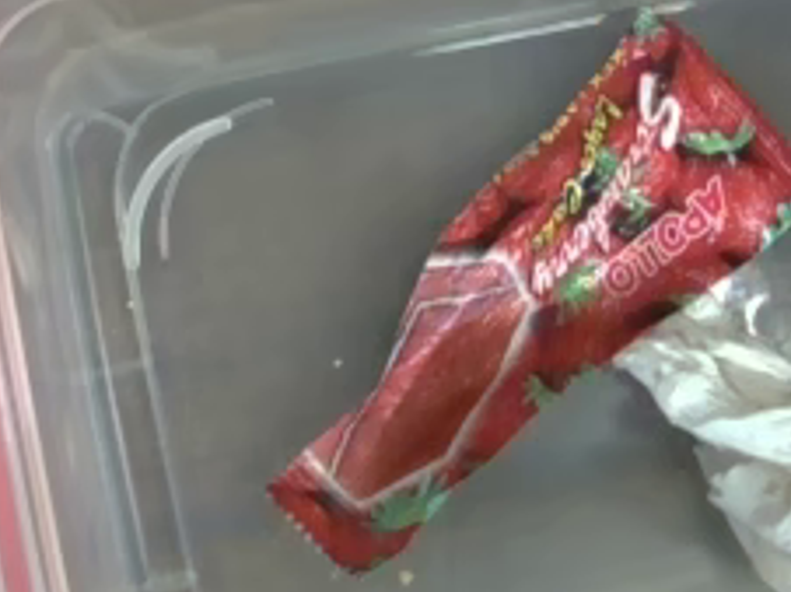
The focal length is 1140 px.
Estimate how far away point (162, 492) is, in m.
0.242
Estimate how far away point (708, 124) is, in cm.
25.2
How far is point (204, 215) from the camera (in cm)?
24.8
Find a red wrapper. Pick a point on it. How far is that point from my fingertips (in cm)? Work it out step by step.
Where the fingertips would meet: at (302, 588), depth: about 9.5 cm
Red wrapper: at (544, 303), depth: about 24.3 cm
Ahead = object depth - fingertip depth = 24.3 - 9.5 = 14.8 cm
Right of the fingertips: about 5.1 cm
Down from the fingertips: about -0.7 cm
Straight-line distance = sqrt(ahead^2 + right^2 + down^2) = sqrt(14.8^2 + 5.1^2 + (-0.7)^2) = 15.7 cm
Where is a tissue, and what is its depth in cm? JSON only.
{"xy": [789, 460], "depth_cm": 23.8}
